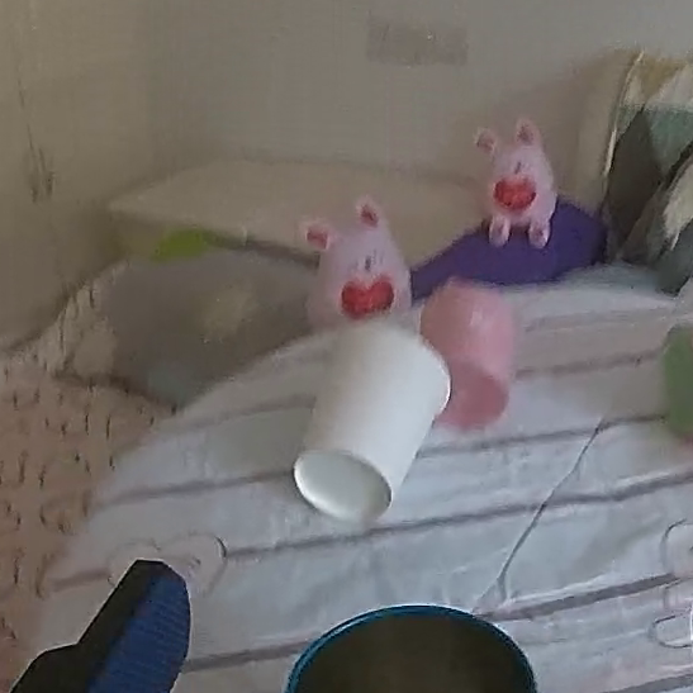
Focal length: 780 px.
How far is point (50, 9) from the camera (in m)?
1.699
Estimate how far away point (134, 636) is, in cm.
10.5
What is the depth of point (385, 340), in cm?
42.6
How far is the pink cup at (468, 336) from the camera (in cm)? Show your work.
Real size ≈ 9.0 cm
Edges: (468, 283), (468, 430)
Apparent size = 430 - 283 = 147 px
Distance from the camera = focal length · real size / apparent size = 780 · 9.0 / 147 = 47.8 cm
